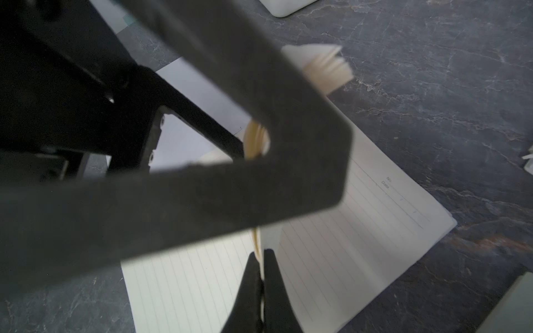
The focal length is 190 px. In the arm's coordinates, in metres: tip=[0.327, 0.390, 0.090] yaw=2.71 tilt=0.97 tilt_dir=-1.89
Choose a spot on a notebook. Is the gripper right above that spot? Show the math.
Notebook: pixel (345, 250)
Where the gripper would land: (277, 268)
Offset right in the picture: about 0.058 m
Offset up in the picture: about 0.013 m
Picture right, in the arm's axes = (cos(yaw), sin(yaw)) = (cos(2.71), sin(2.71)) = (-0.908, 0.418)
Picture up, in the arm's axes = (-sin(yaw), cos(yaw)) = (-0.418, -0.908)
Move = offset right * picture right + offset up * picture up = 0.058 * (-0.908, 0.418) + 0.013 * (-0.418, -0.908) = (-0.058, 0.012) m
Goal = tip + move = (0.327, 0.390) + (-0.058, 0.012) = (0.269, 0.402) m
Distance to move = sqrt((-0.058)^2 + 0.012^2) = 0.059 m
Lined up (within 0.02 m)? 0.059 >= 0.02, so no
